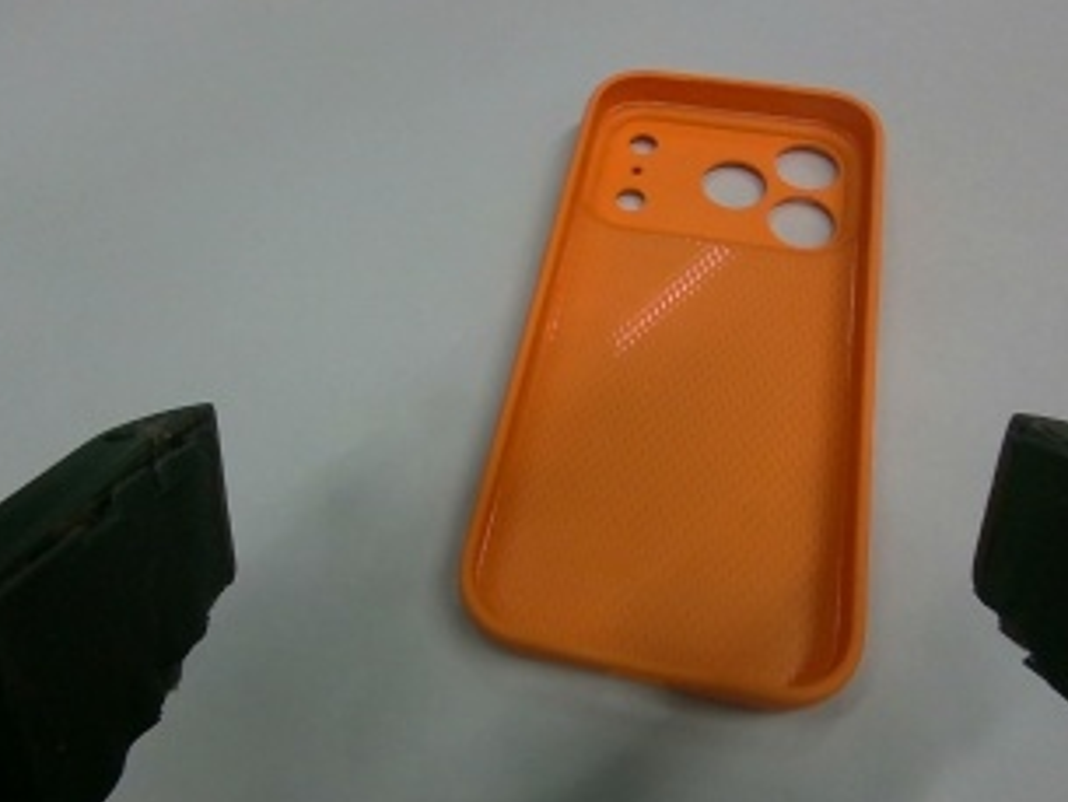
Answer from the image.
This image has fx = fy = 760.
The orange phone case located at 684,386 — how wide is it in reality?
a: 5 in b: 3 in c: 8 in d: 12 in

b: 3 in

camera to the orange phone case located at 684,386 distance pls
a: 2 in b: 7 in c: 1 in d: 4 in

b: 7 in

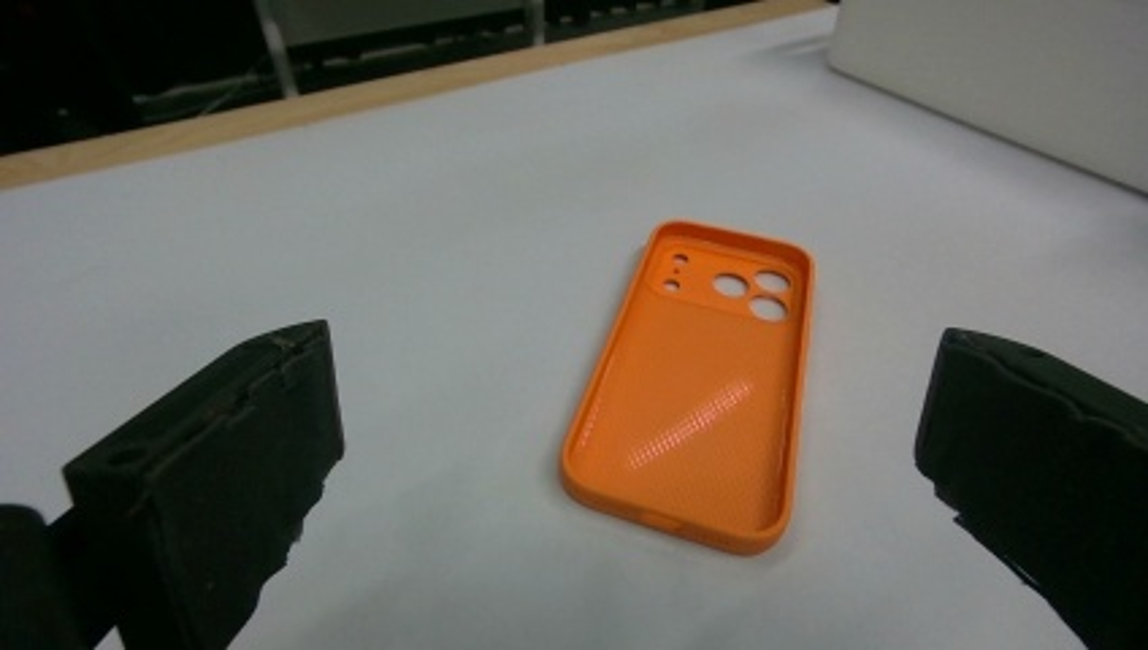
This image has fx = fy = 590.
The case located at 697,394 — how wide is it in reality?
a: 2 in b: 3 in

b: 3 in

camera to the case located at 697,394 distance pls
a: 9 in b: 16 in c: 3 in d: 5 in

a: 9 in

